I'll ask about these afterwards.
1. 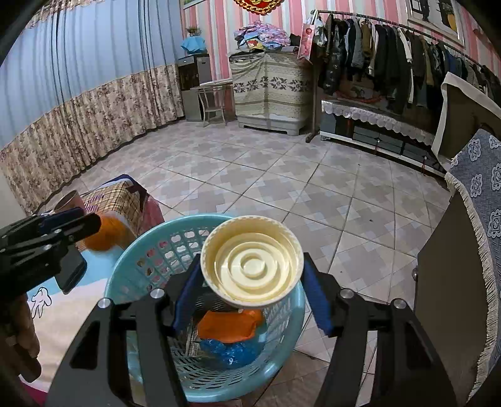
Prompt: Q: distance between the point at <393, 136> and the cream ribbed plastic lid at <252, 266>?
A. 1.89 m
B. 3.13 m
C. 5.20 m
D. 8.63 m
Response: A. 1.89 m

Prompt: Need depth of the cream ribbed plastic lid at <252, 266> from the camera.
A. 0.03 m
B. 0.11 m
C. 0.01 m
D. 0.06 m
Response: B. 0.11 m

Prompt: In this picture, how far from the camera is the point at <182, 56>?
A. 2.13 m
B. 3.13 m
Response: A. 2.13 m

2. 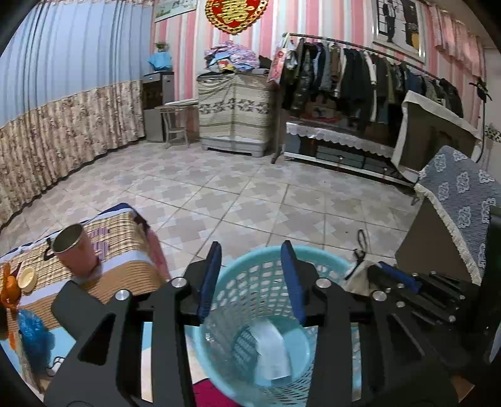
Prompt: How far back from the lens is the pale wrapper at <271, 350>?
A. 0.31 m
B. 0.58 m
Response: A. 0.31 m

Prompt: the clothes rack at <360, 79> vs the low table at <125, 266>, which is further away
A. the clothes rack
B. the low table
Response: A. the clothes rack

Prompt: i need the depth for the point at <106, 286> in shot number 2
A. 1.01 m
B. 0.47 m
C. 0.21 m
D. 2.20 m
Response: C. 0.21 m

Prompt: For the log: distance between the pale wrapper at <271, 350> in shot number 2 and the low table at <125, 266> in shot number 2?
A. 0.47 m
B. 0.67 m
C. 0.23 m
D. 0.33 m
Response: D. 0.33 m

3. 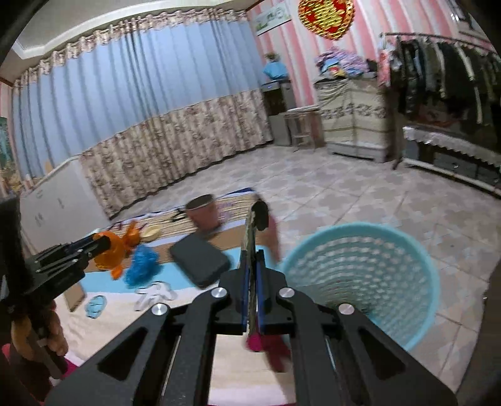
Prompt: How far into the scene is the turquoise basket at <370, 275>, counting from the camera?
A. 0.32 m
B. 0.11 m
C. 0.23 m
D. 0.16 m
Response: A. 0.32 m

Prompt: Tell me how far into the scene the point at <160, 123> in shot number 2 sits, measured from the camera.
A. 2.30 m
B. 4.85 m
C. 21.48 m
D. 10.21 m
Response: A. 2.30 m

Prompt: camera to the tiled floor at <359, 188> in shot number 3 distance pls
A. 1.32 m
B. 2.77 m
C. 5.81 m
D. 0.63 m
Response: A. 1.32 m

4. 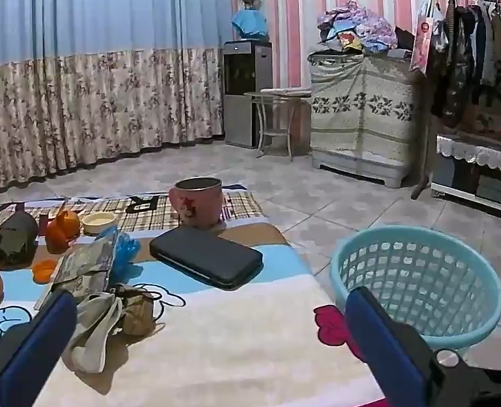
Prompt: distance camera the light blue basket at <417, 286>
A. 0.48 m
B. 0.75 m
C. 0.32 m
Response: A. 0.48 m

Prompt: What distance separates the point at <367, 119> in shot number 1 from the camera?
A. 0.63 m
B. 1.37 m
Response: B. 1.37 m

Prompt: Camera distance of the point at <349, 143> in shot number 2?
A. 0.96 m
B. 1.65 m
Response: B. 1.65 m

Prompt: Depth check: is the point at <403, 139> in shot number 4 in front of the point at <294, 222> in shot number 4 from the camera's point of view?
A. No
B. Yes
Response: A. No

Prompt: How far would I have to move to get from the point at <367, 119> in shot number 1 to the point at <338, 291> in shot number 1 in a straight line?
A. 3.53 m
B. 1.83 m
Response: B. 1.83 m

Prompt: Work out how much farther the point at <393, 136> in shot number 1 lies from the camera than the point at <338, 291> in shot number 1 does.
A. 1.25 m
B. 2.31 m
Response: A. 1.25 m

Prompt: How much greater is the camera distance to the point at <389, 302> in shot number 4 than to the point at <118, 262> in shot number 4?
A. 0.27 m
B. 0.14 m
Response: B. 0.14 m

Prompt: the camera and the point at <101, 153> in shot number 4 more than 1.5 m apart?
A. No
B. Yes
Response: B. Yes

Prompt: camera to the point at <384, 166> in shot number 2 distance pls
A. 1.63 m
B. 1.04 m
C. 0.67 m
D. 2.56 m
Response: A. 1.63 m

